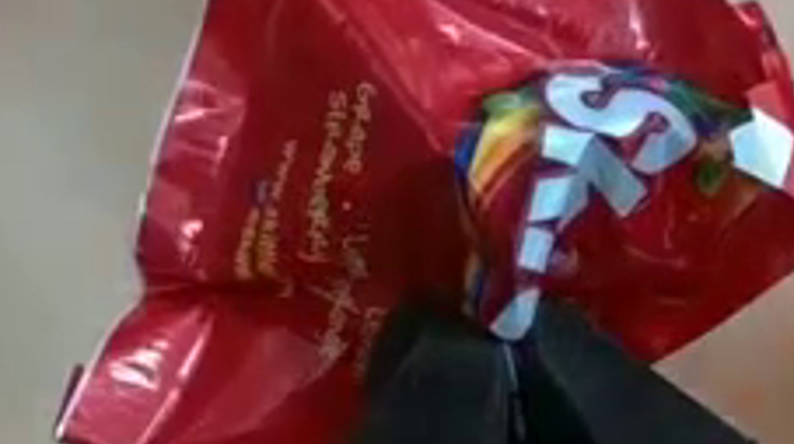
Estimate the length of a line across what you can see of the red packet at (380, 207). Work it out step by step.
True span ≈ 6.0 cm
Edges: (165, 132), (713, 324)
Span in pixels = √((713 − 165)² + (324 − 132)²) = 581 px
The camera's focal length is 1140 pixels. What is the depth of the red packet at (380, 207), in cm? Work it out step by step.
Distance from the camera = focal length × true span / span in pixels = 1140 × 6.0 / 581 = 11.8 cm
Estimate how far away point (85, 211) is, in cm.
24.9
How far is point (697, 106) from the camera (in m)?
0.116
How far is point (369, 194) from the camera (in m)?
0.109
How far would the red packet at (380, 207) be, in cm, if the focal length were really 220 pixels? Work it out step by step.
Distance from the camera = focal length × true span / span in pixels = 220 × 6.0 / 581 = 2.3 cm
